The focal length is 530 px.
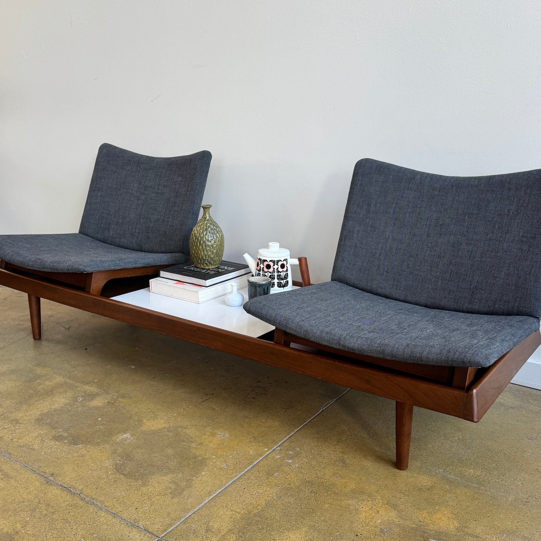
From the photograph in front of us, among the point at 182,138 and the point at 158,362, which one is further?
the point at 182,138

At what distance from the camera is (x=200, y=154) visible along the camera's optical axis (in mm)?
2394

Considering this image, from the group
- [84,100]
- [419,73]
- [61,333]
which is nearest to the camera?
[419,73]

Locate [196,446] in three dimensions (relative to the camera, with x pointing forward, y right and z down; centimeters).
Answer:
(155, -22, 52)

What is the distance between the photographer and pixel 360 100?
2138mm

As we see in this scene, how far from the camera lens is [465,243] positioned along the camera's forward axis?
5.75 ft

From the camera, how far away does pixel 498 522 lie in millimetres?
1254

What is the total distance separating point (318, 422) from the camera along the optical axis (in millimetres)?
1708

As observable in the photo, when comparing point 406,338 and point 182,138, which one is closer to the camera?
point 406,338

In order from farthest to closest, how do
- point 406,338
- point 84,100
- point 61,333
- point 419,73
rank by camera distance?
point 84,100, point 61,333, point 419,73, point 406,338

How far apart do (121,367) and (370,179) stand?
1.21 m

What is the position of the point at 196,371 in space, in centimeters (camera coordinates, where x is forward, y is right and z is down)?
(207, -29, 40)

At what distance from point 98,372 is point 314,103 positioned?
1.40 meters

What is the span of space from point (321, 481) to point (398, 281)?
756 mm

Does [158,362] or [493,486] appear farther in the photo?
[158,362]

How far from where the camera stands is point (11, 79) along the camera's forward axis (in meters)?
3.24

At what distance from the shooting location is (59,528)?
1.21 meters

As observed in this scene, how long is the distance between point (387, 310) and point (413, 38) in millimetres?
1046

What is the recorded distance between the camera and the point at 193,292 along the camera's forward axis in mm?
2000

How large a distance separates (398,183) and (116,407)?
4.11ft

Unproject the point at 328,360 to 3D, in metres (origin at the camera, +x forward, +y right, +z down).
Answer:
(1.45, 0.16, 0.25)

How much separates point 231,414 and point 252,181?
1.15 metres

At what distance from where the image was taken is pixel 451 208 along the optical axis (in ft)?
5.91
